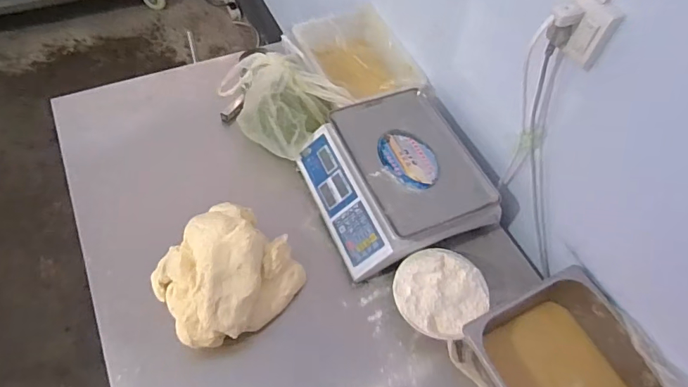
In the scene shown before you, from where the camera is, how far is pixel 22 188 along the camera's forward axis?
1901 millimetres

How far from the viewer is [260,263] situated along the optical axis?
81.0cm

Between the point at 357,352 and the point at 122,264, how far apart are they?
0.475 meters

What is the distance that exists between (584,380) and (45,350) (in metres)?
1.591

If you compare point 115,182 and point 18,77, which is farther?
point 18,77

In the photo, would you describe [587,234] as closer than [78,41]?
Yes

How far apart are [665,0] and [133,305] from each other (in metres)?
0.926

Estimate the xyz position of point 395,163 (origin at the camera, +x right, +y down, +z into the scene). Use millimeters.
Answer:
(104, -60, 924)

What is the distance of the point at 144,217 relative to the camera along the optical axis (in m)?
0.975

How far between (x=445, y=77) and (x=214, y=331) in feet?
2.339

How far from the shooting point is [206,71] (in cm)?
111.3

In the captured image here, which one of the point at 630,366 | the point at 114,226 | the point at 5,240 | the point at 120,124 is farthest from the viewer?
the point at 5,240

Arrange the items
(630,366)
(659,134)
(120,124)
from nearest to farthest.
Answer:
(659,134) < (630,366) < (120,124)

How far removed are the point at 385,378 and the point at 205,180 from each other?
0.583 metres

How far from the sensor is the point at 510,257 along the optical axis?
963 millimetres

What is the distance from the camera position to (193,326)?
0.759 meters

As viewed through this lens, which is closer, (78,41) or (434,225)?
(434,225)

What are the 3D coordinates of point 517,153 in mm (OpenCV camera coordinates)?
(330, -77, 874)

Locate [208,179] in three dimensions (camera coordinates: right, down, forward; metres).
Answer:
(-0.310, -0.031, 1.051)

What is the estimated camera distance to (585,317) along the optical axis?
82.2 centimetres

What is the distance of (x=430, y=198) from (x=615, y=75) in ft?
1.193

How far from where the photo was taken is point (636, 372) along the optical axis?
2.508 feet

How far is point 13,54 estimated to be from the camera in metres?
2.337
